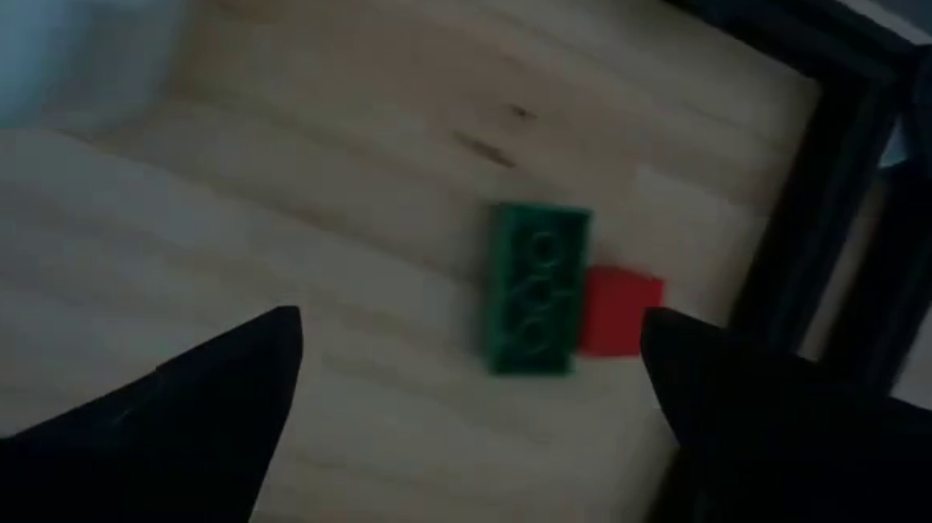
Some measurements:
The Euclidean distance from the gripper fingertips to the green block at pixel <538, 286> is 90 millimetres.
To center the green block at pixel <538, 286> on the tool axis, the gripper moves 30 millimetres right and 29 millimetres down.
